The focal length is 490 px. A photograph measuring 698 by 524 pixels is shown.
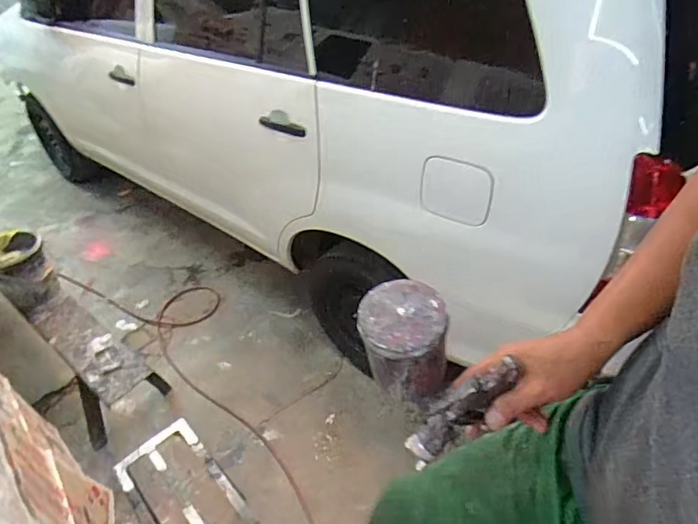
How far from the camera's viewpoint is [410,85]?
209.0 cm

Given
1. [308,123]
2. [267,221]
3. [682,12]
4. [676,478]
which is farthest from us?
[267,221]

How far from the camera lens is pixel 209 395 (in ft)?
7.320

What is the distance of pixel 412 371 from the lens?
43.6 centimetres

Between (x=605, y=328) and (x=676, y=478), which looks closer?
(x=676, y=478)

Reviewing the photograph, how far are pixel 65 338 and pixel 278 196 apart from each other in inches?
40.00

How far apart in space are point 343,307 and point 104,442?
113.7cm

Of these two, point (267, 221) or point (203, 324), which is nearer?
point (267, 221)

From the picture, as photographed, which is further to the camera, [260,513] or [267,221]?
[267,221]

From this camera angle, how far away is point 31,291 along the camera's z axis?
200.9cm

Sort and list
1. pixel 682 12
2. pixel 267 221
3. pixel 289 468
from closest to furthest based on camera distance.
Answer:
1. pixel 682 12
2. pixel 289 468
3. pixel 267 221

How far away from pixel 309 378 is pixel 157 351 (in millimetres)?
762

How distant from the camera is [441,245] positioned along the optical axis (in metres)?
1.529

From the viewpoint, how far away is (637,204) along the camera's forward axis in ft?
3.743

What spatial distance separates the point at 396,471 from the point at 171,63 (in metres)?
1.907

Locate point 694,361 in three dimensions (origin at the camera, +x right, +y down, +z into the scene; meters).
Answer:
(0.195, 0.056, 0.276)

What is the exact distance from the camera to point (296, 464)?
1901 millimetres

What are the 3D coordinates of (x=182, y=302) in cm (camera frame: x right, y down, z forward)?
(-90.8, 22.1, 265.2)

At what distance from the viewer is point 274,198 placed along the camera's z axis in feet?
6.216

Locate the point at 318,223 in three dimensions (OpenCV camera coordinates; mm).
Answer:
(-112, -141, 1769)

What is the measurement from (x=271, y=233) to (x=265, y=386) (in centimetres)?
71.4

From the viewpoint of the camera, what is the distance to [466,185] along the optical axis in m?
1.439

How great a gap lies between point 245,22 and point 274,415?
1.932 m
